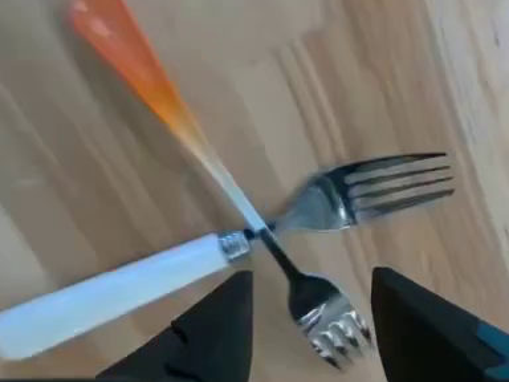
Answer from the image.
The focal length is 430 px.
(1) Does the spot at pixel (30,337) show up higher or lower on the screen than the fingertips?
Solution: lower
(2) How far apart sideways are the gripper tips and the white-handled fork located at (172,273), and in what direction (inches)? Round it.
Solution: left 2
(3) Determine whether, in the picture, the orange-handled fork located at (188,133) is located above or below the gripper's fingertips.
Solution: above
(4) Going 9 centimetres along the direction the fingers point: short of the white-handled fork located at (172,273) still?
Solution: no
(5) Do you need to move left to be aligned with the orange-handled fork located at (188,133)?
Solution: yes
